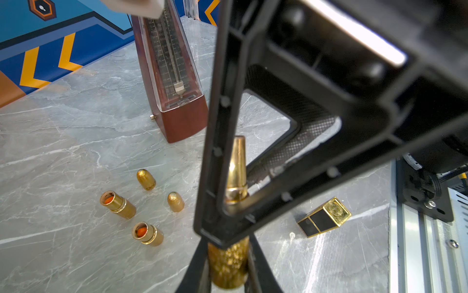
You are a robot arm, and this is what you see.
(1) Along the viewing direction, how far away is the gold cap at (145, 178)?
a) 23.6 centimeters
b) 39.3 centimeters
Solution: a
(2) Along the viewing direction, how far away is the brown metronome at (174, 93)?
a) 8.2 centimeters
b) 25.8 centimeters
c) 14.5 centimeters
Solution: b
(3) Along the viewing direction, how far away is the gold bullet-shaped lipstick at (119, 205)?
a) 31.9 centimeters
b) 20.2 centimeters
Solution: b
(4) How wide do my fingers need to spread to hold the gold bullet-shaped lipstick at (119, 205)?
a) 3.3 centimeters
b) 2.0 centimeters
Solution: b
